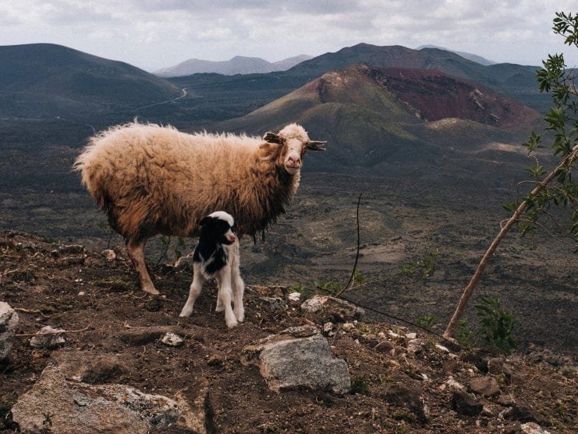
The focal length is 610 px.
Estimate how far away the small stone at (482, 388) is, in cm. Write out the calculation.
Edge pixels: (468, 386), (499, 386)
Actual span ~ 26.2 cm
Span in the image = 499 - 468 = 31 px
Distance from the camera = focal length * actual span / span in the image = 610 * 26.2 / 31 = 515.5 cm
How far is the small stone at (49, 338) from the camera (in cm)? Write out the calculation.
Edge pixels: (29, 341), (65, 341)
Actual span ~ 26.3 cm
Span in the image = 65 - 29 = 36 px
Distance from the camera = focal length * actual span / span in the image = 610 * 26.3 / 36 = 445.6 cm
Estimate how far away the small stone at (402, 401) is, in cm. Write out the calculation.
Edge pixels: (384, 392), (427, 418)
Actual span ~ 36.5 cm
Span in the image = sqrt((427 - 384)**2 + (418 - 392)**2) = 50 px
Distance from the camera = focal length * actual span / span in the image = 610 * 36.5 / 50 = 445.3 cm
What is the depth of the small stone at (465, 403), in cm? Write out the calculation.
Edge pixels: (451, 404), (482, 404)
Actual span ~ 23.7 cm
Span in the image = 482 - 451 = 31 px
Distance from the camera = focal length * actual span / span in the image = 610 * 23.7 / 31 = 466.4 cm
